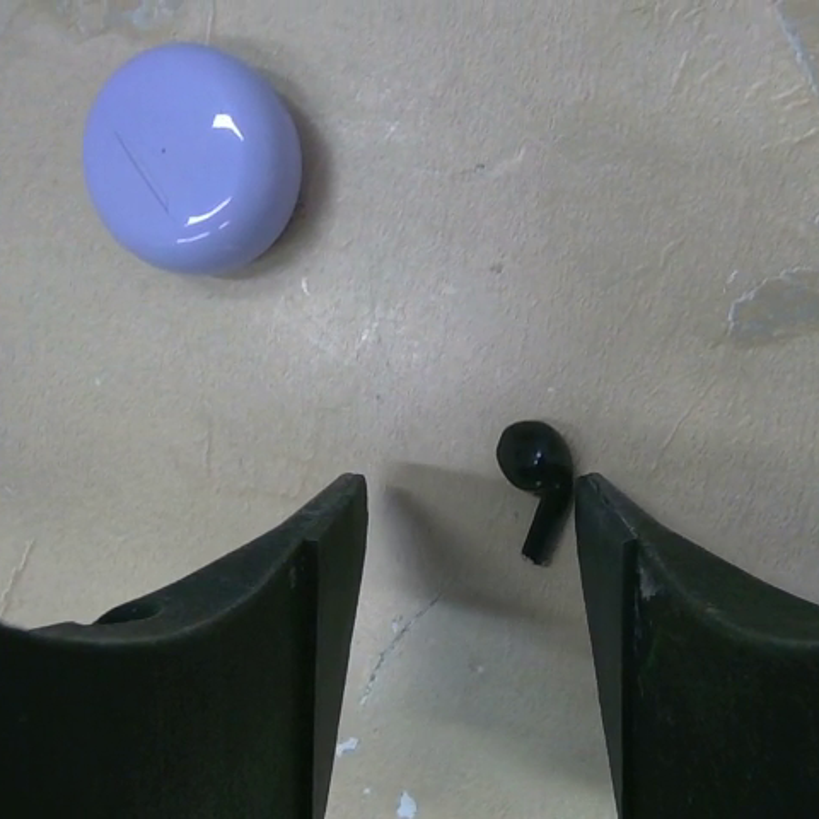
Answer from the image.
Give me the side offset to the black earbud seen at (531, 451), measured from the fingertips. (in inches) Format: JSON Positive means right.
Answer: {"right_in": 0.5}
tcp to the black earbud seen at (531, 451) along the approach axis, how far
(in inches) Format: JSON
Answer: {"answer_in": 0.2}
